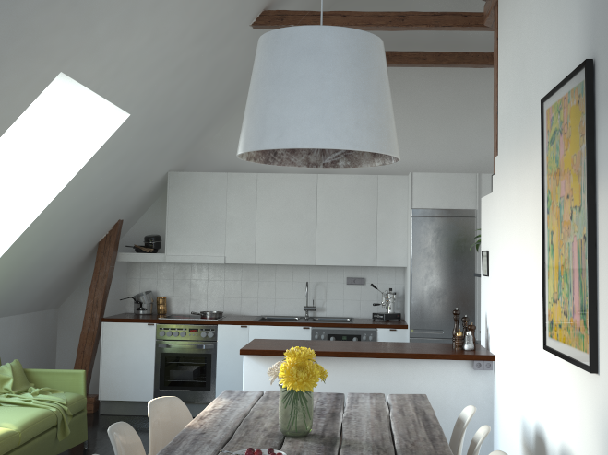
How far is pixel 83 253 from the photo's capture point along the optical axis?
798 cm

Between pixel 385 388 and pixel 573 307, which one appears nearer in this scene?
pixel 573 307

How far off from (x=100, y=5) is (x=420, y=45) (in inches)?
184

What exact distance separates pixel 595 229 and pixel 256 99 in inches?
56.0

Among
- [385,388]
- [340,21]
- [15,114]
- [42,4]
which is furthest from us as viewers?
[340,21]

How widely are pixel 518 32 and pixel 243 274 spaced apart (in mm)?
4692

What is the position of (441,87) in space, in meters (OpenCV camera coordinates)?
(1.45, -1.48, 8.52)

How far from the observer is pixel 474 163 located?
8468 mm

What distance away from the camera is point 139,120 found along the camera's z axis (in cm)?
647

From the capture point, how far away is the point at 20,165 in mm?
6268

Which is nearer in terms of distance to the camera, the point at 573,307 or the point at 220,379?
the point at 573,307

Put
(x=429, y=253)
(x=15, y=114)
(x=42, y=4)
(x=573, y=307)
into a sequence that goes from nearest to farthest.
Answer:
(x=573, y=307) < (x=42, y=4) < (x=15, y=114) < (x=429, y=253)

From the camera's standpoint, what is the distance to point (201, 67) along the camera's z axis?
6726mm

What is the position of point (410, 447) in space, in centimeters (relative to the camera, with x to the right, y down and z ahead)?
(43, 88, 330)

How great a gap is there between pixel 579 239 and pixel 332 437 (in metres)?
1.30

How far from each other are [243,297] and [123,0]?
14.3ft

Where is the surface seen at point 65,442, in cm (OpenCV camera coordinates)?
(-176, 159, 623)

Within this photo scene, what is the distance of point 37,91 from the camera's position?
4.74m

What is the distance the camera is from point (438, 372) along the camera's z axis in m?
5.43

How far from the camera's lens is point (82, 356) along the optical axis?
8060 mm

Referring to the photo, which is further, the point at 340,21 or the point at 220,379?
the point at 220,379

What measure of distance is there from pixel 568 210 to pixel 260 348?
2746 mm

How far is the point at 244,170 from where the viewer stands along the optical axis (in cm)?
864
